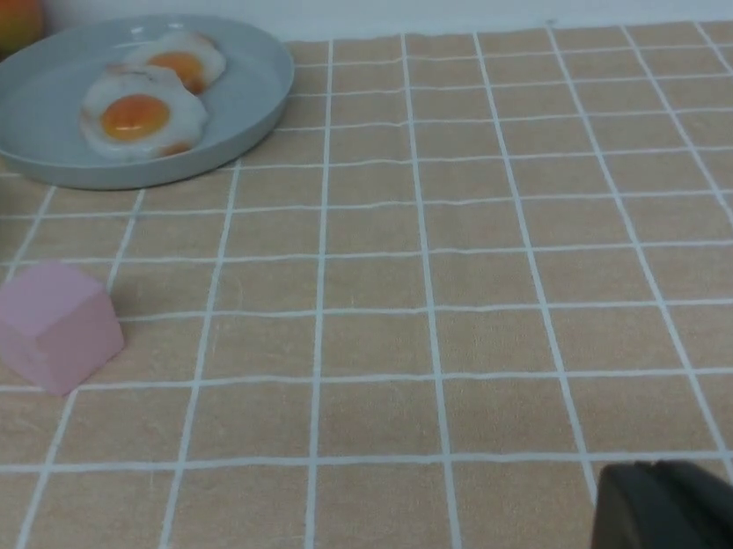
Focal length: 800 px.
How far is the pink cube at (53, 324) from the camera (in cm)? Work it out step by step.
True span ≈ 4.8 cm
Endpoints: (17, 275), (91, 374)
Span in pixels = √((91 - 17)² + (374 - 275)²) = 124 px
Distance from the camera = focal length × true span / span in pixels = 800 × 4.8 / 124 = 31.0 cm
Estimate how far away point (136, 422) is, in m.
0.30
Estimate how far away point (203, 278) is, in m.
0.36
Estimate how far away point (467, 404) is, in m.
0.30
